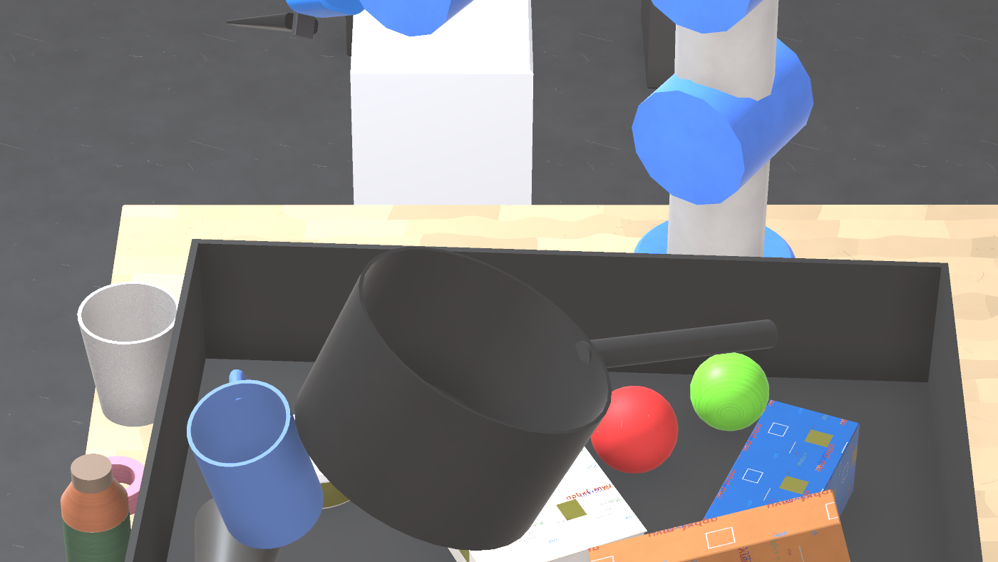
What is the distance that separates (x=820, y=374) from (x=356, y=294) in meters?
0.506

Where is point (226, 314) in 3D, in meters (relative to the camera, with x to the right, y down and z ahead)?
(-0.220, 0.027, 2.519)

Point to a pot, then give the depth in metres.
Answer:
(483, 366), 2.324 metres

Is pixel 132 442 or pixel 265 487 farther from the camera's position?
pixel 132 442

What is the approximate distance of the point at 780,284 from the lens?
8.120 ft

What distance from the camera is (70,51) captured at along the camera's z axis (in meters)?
4.306

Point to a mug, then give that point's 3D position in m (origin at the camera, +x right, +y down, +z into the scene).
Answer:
(264,483), at (-0.166, 0.144, 2.207)

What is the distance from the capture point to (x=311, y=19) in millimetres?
2671

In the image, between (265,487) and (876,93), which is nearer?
(265,487)

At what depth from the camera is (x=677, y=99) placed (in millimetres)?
2463

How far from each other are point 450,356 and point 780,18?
2147 mm

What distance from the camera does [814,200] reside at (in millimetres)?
4035

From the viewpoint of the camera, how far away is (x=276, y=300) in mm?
2508

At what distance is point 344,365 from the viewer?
216.9 centimetres

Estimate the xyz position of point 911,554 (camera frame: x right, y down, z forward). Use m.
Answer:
(0.313, 0.207, 2.362)

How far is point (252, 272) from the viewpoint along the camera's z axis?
2.492 meters

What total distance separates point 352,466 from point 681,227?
0.495m

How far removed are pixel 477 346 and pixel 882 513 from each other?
0.347 meters

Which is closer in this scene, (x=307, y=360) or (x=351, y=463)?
(x=351, y=463)
